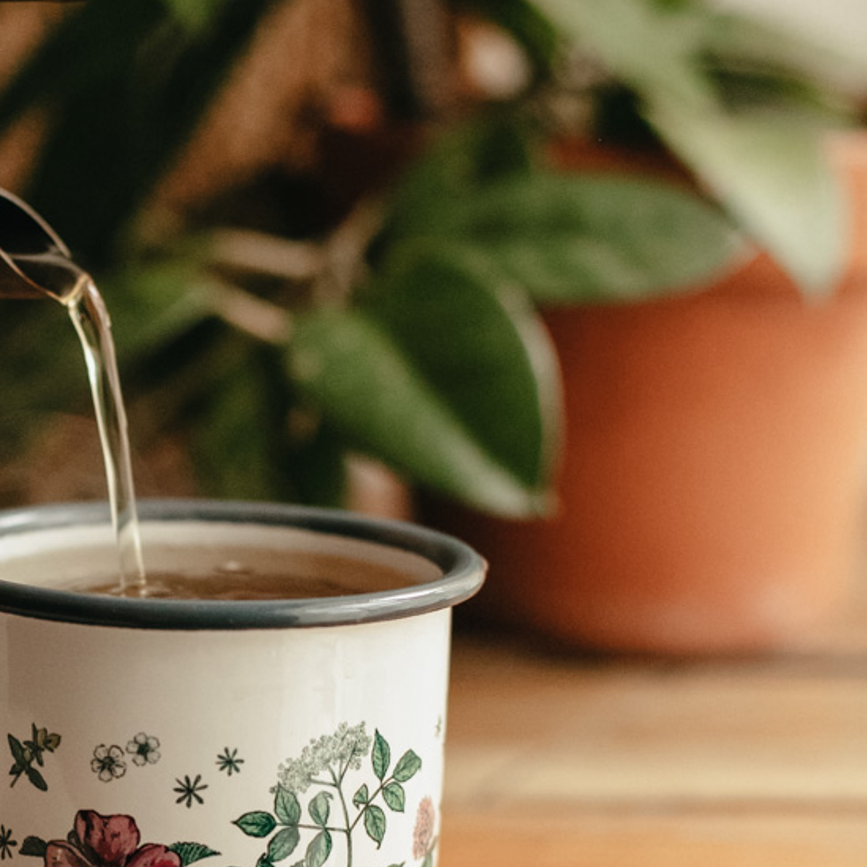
I'm curious how wide the green plant leaf at pixel 581,232 is.

2.9cm.

Please estimate how far the green plant leaf at pixel 581,232 lies from the stream of pouring water at pixel 95,368.

22.2cm.

the stream of pouring water at pixel 95,368 how wide

0.5cm.

what length is the stream of pouring water at pixel 95,368

6.9cm.

Who is nearer to the camera, the green plant leaf at pixel 581,232 or the white enamel mug at pixel 169,801?

The white enamel mug.

